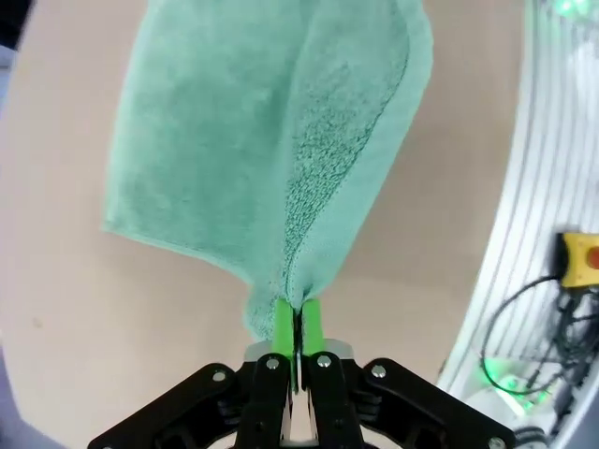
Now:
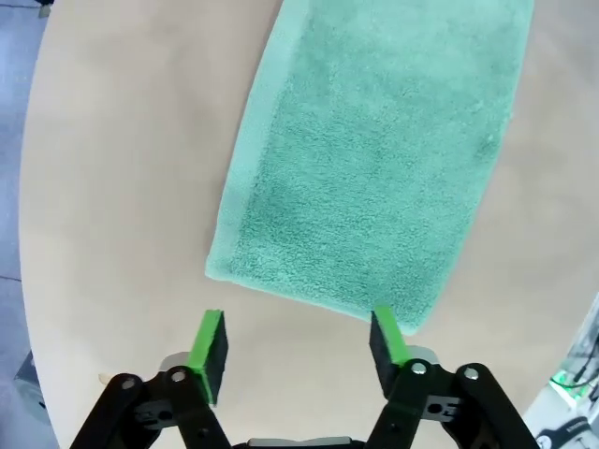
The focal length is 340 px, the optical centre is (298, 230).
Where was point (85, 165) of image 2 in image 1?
[27, 158]
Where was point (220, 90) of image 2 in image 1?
[91, 104]
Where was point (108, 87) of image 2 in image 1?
[39, 109]
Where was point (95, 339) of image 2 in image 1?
[29, 284]
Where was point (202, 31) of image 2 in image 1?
[84, 69]
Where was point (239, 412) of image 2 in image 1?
[117, 354]
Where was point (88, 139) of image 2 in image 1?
[29, 142]
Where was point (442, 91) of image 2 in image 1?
[224, 76]
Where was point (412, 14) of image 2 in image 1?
[202, 27]
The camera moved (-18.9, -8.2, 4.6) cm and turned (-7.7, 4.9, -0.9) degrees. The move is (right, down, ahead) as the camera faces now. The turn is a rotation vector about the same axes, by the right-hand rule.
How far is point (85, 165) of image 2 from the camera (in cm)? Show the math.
In image 1: (27, 158)
Lens distortion: too large to triangulate
Depth ≈ 22.1 cm
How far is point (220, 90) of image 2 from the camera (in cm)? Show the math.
In image 1: (91, 104)
Lens distortion: too large to triangulate
Depth ≈ 20.9 cm
